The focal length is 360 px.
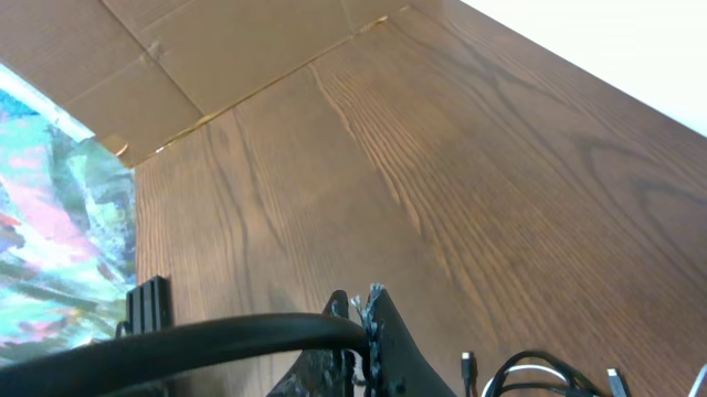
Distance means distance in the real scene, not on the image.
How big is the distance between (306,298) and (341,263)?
0.067m

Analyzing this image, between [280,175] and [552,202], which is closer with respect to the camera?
[552,202]

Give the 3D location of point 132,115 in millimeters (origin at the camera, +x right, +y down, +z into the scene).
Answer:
(-455, -170, 742)

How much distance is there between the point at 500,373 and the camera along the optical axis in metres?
0.361

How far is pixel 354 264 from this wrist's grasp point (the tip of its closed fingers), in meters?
0.398

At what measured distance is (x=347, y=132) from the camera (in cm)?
63.5

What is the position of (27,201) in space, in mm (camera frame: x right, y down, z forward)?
(-718, 10, 788)

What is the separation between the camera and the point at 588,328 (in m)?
0.359

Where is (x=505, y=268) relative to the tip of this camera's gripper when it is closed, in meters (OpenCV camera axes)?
(0.182, 0.050, 0.324)

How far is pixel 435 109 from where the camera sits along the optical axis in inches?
23.41

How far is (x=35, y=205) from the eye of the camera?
804 millimetres

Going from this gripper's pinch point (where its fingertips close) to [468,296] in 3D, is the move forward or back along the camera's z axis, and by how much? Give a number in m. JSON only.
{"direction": "forward", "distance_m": 0.321}

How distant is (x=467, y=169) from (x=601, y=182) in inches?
6.34

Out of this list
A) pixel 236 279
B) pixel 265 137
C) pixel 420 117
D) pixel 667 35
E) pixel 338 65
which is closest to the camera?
pixel 667 35

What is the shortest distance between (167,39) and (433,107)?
51.1cm

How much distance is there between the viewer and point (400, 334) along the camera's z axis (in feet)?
0.246

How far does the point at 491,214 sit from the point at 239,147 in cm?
49.3

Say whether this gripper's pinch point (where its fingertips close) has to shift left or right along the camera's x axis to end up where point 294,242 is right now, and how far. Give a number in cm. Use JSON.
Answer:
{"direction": "left", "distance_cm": 8.4}

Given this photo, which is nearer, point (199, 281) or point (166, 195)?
point (199, 281)

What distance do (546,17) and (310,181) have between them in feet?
1.493

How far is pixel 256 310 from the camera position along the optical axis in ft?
1.638

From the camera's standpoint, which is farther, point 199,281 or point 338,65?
point 338,65

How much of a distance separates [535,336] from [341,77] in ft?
1.868

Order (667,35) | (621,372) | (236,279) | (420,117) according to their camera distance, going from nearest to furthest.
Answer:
(621,372) < (667,35) < (236,279) < (420,117)

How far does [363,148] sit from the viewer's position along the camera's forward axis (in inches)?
23.65

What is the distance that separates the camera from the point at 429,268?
1.473ft

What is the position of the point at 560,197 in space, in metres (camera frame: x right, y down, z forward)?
(0.261, 0.002, 0.442)
